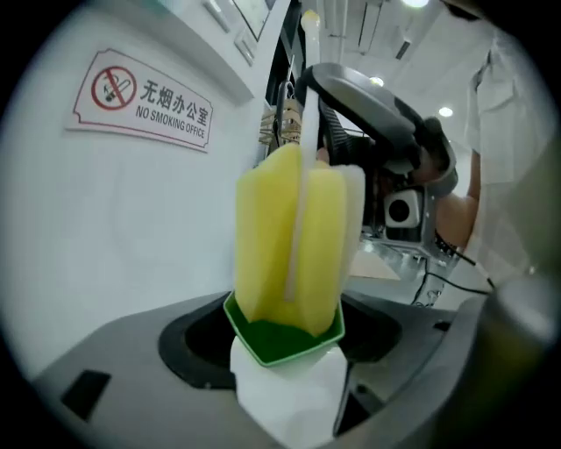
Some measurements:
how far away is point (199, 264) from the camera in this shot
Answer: Around 28.0 centimetres.
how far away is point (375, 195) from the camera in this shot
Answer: Around 12.5 centimetres.
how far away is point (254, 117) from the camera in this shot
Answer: Around 33.7 centimetres.
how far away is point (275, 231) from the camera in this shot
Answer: Around 6.1 centimetres.
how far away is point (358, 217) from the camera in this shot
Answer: Around 6.4 centimetres.
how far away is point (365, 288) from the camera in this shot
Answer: Around 139.6 centimetres.
